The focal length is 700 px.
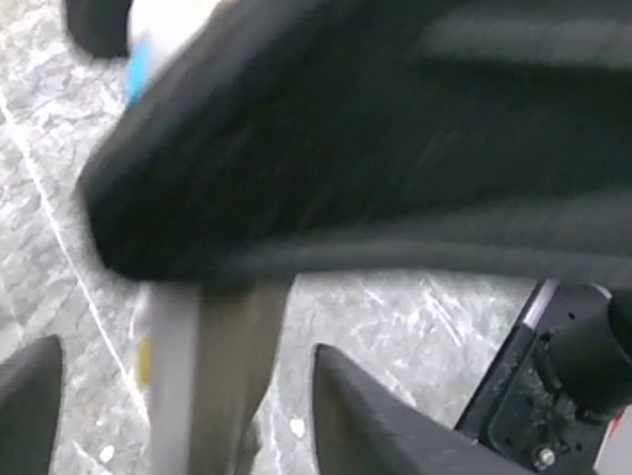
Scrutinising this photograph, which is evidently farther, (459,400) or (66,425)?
(459,400)

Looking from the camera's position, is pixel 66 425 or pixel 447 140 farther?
pixel 66 425

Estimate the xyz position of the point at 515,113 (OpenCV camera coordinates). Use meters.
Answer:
(0.017, -0.011, 0.066)

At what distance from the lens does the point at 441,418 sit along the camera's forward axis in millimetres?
429

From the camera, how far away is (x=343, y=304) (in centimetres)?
44.4

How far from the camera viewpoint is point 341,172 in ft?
0.213

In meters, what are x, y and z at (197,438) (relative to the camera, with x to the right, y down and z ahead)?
(-0.019, 0.032, 0.109)

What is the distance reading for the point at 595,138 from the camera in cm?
6.9

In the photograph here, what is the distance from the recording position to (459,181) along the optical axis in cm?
6.9

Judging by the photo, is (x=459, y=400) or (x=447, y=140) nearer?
(x=447, y=140)

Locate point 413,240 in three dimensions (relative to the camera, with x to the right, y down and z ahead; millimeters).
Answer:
(9, 0, 71)

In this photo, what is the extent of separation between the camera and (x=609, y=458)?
479 millimetres

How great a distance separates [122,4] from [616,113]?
7.5 centimetres

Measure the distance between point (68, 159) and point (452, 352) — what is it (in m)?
0.271

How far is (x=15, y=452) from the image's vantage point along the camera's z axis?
4.20 inches

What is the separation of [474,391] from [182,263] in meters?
0.420

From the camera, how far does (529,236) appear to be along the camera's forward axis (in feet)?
0.239

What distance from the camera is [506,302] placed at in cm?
52.5

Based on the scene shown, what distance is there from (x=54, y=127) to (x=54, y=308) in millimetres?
126

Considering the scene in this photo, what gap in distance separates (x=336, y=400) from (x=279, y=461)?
0.247m

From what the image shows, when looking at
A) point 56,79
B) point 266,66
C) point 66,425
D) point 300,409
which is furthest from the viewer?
point 56,79

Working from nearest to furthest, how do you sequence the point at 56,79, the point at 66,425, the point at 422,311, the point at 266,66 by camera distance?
the point at 266,66 < the point at 66,425 < the point at 56,79 < the point at 422,311

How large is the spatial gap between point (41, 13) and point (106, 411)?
11.31 inches
